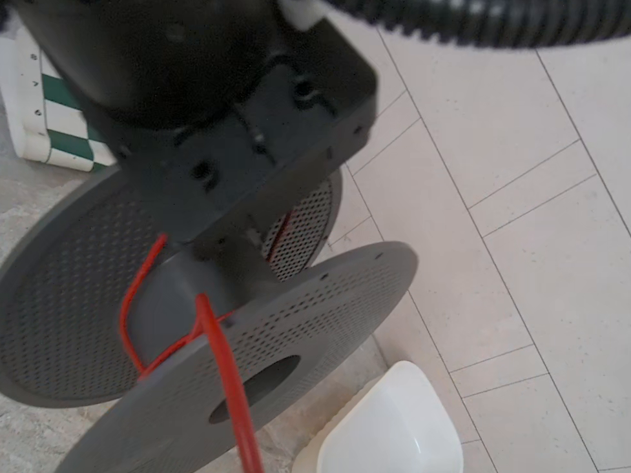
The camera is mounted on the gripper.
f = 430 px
distance from the spot at pixel (495, 113) to the spot at pixel (280, 430) (m) = 0.41
camera range to the spot at pixel (165, 93) (m) = 0.11
the spot at pixel (495, 113) depth value (m) = 0.53
front-most of the spot at pixel (212, 177), the spot at pixel (56, 393) = spot at pixel (212, 177)
straight-line distance the spot at pixel (165, 93) to the spot at pixel (56, 393) (m) = 0.17
depth at the spot at pixel (37, 173) (m) = 0.42
distance the spot at pixel (583, 221) to the spot at pixel (37, 173) (m) = 0.55
viewer distance to the spot at pixel (280, 430) (m) = 0.46
